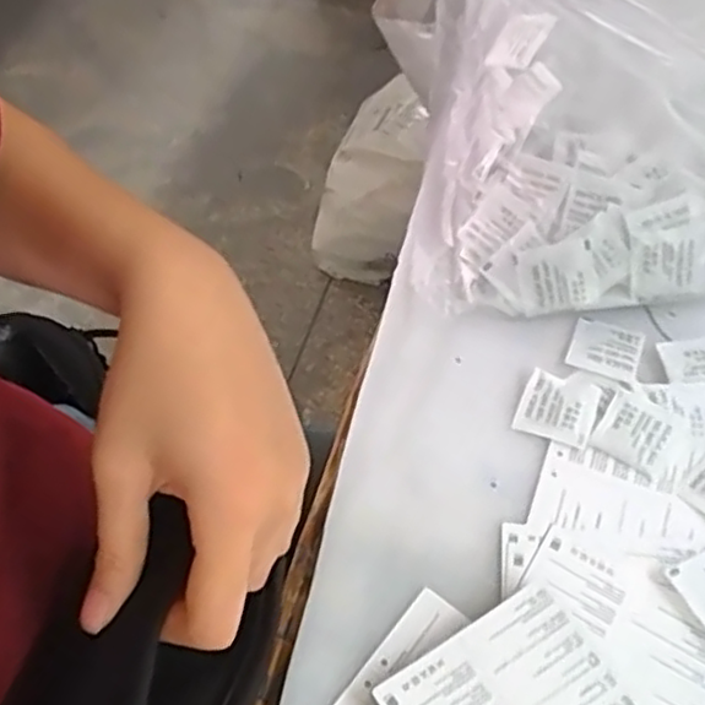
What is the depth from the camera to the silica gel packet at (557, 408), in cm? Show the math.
Edge pixels: (521, 394), (597, 417)
Real size parallel to the image plane: about 4.6 cm
Size in pixels = sqrt((597 - 521)^2 + (417 - 394)^2) = 79 px
Focal length: about 790 px
Depth = focal length * real size / size in pixels = 790 * 4.6 / 79 = 46.0 cm
